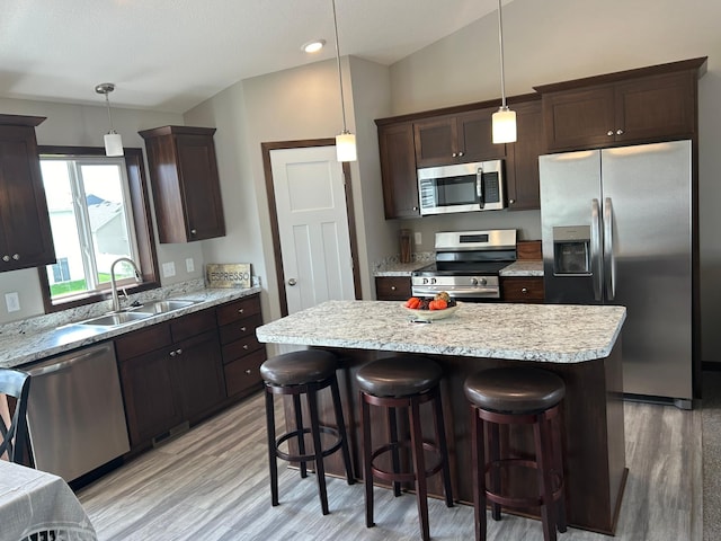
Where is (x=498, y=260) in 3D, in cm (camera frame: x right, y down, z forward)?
(119, -8, 473)

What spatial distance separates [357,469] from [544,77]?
10.9 ft

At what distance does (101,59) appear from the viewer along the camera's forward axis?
3.39 metres

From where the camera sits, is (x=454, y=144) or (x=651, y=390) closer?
(x=651, y=390)

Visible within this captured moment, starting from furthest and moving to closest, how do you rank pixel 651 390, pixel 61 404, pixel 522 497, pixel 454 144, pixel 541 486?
pixel 454 144
pixel 651 390
pixel 61 404
pixel 522 497
pixel 541 486

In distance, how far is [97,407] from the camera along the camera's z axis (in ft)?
10.8

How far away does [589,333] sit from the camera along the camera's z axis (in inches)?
90.3

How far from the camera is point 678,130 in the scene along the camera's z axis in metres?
3.42

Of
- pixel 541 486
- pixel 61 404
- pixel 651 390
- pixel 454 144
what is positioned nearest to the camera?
pixel 541 486

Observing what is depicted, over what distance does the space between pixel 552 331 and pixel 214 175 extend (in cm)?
318

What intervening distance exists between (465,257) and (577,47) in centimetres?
187

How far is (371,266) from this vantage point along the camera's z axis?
4656mm

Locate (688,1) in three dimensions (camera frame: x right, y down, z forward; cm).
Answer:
(230, -188, 385)

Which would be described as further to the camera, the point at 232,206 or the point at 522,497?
the point at 232,206

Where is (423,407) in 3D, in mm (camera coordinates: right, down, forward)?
(313, 685, 2750)

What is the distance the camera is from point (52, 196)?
12.7ft

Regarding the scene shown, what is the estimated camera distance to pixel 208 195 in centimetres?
452

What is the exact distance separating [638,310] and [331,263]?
91.1 inches

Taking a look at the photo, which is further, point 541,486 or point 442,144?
point 442,144

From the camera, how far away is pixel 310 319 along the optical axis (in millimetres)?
3021

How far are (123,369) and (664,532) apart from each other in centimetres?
305

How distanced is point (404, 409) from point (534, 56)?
10.3ft

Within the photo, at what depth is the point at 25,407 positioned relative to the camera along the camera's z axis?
2.17m
